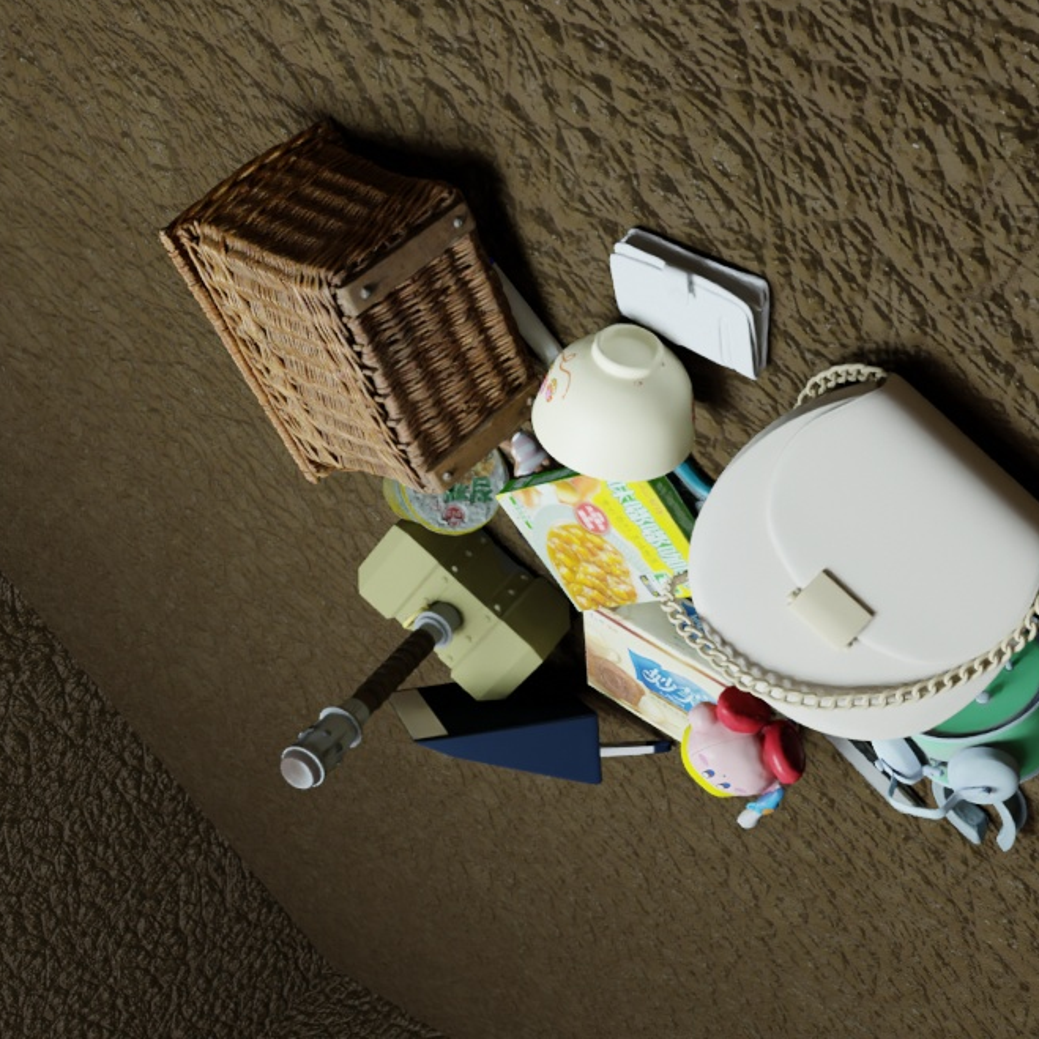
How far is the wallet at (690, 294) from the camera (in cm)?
97.2
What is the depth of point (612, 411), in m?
0.976
